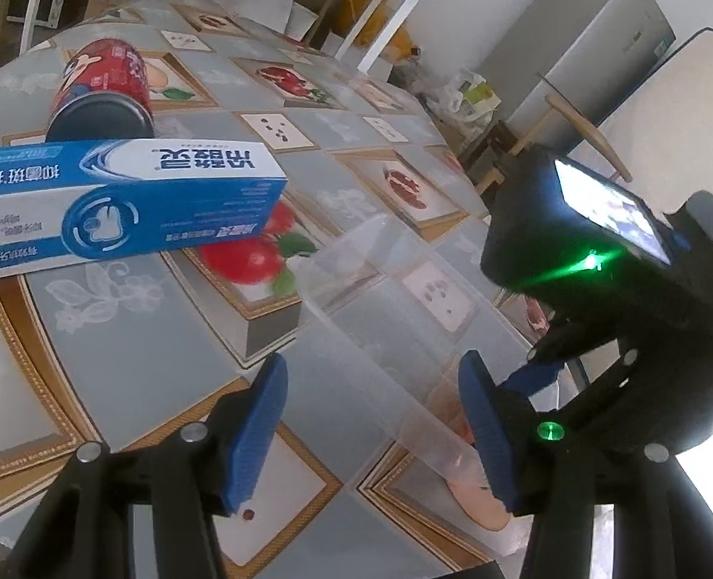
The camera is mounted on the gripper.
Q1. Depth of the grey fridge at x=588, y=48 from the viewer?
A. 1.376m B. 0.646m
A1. A

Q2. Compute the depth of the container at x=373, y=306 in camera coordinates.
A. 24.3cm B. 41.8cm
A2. A

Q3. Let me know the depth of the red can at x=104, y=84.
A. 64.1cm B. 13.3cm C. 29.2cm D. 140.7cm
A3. B

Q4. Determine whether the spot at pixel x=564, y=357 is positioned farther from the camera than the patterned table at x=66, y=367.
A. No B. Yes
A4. B

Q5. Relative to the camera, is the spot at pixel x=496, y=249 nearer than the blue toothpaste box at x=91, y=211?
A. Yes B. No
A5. A

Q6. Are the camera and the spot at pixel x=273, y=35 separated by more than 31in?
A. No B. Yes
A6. A

